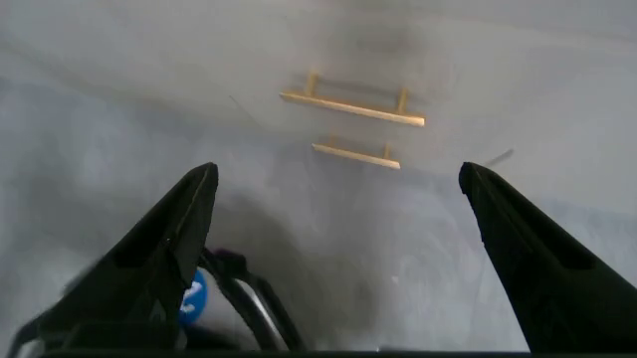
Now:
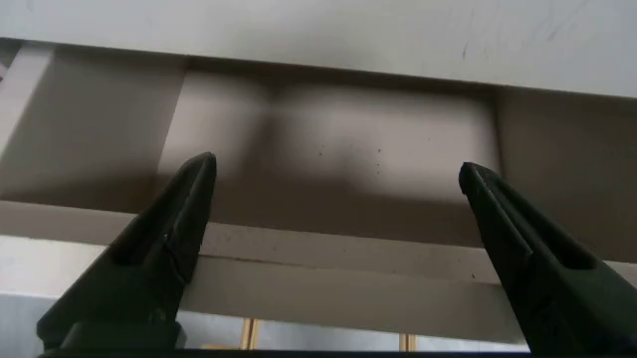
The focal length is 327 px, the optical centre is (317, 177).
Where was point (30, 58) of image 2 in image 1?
out of view
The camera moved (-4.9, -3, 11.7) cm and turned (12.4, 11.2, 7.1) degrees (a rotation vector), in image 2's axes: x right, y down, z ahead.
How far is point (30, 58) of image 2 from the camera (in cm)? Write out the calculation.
In image 1: out of view, so can't triangulate
Estimated depth ≈ 16.7 cm
